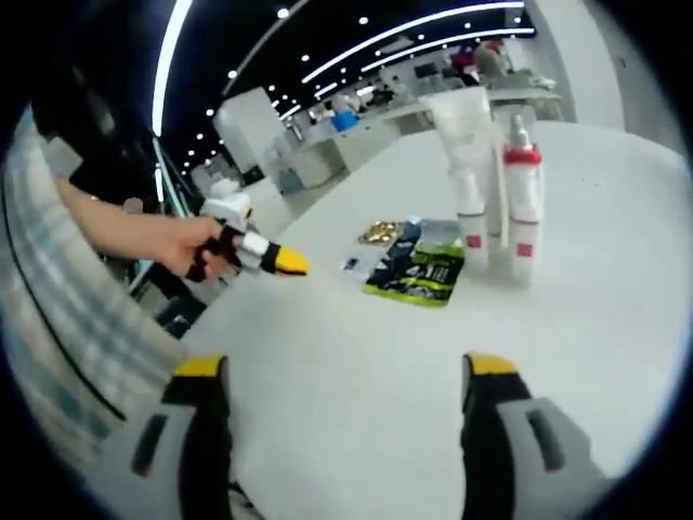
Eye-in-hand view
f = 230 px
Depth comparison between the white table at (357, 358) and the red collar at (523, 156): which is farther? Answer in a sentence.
Between the red collar at (523, 156) and the white table at (357, 358), the one that lies farther from the camera is the white table.

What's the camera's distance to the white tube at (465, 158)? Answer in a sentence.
The range from the camera to the white tube at (465, 158) is 16.8 cm.

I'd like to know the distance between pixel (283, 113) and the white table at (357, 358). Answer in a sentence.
Going straight from pixel (283, 113) to the white table at (357, 358) covers 548.0 cm.

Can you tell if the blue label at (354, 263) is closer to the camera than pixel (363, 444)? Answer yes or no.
no

